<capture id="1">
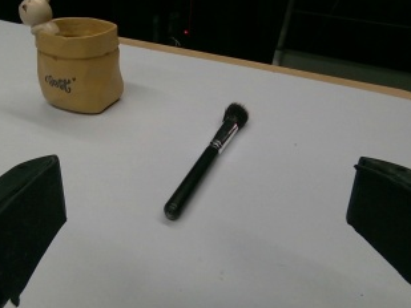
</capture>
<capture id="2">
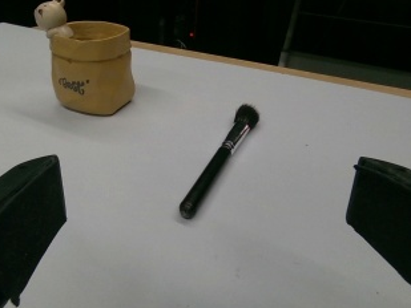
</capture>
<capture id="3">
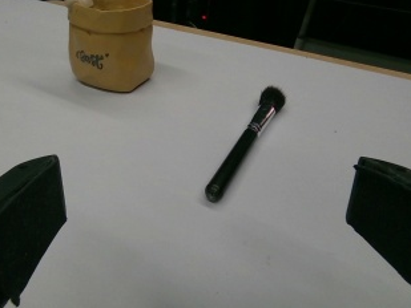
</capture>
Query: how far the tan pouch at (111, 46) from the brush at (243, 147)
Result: 14.8 centimetres
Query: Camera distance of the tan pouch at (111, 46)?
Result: 24.7 centimetres
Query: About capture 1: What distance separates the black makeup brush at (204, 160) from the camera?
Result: 21.8 centimetres
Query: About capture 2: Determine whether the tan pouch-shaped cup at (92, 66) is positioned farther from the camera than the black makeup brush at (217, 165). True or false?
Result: True
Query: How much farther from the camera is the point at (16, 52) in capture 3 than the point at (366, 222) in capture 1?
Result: 25.2 centimetres
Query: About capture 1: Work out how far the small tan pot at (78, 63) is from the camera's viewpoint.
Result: 24.9 centimetres
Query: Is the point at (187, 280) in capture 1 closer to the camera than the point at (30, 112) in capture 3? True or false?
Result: True
